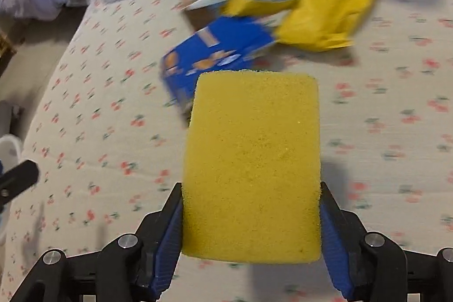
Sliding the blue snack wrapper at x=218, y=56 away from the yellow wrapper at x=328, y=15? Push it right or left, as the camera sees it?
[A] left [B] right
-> A
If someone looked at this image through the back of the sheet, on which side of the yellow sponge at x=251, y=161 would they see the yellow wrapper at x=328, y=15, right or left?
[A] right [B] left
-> B
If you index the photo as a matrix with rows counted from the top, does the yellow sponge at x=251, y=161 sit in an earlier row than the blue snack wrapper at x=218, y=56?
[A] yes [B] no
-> B
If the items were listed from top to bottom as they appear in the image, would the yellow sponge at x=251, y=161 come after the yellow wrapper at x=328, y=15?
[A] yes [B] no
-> A
